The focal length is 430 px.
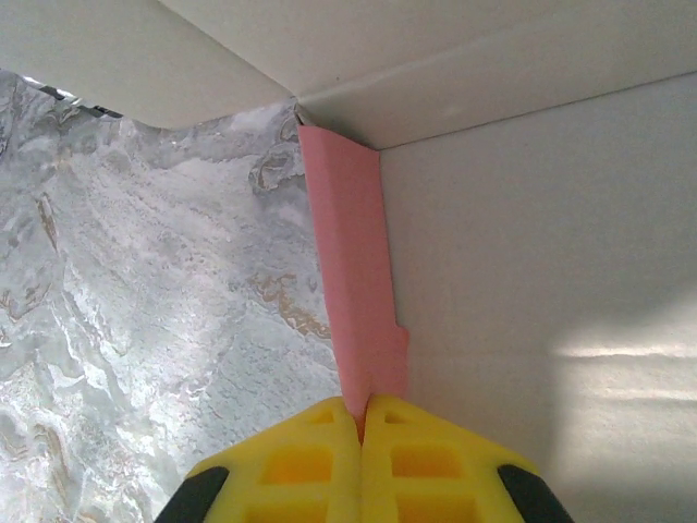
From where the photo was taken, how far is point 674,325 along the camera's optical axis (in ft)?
0.44

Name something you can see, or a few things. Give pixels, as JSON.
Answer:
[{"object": "pale inner panel", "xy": [545, 283]}]

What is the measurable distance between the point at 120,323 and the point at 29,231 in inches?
5.12

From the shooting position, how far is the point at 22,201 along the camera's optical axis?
326mm

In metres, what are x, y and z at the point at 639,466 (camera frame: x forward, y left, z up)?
(0.132, -0.089, -0.064)

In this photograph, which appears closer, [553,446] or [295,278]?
[553,446]

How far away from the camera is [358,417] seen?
3.23 inches

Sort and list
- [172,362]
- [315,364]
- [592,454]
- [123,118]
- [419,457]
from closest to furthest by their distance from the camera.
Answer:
[419,457] → [592,454] → [315,364] → [172,362] → [123,118]

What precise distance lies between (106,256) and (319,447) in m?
0.26

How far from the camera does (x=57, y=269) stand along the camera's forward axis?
0.959 feet

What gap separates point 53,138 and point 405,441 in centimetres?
36.5

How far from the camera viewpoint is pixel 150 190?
0.26 meters

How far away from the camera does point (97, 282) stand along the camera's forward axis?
10.69 inches

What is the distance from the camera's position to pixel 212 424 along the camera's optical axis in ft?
0.70

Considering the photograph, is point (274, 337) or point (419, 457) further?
point (274, 337)

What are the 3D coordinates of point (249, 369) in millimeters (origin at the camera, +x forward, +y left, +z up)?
(211, 51, -53)

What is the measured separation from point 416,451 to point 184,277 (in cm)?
20.1

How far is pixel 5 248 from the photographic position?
1.063 ft
